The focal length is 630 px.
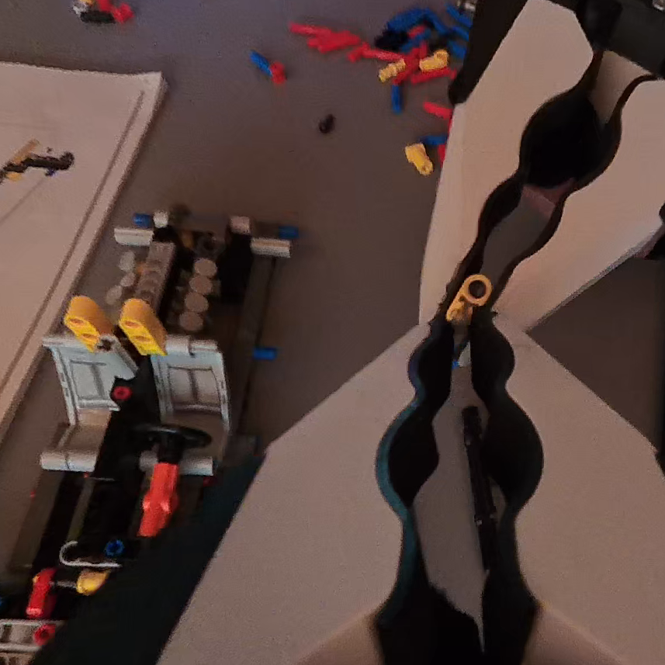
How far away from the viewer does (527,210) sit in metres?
0.304

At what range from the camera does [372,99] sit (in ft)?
1.154

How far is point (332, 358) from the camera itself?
0.267 metres

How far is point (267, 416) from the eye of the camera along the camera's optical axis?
256 mm

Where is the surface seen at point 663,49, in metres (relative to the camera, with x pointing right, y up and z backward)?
(0.096, 0.081, -0.173)

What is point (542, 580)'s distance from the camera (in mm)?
69

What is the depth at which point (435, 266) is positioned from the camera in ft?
0.537

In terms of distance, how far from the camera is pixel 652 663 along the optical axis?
5.7 cm

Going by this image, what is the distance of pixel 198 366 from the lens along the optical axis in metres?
0.231

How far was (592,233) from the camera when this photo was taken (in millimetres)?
154
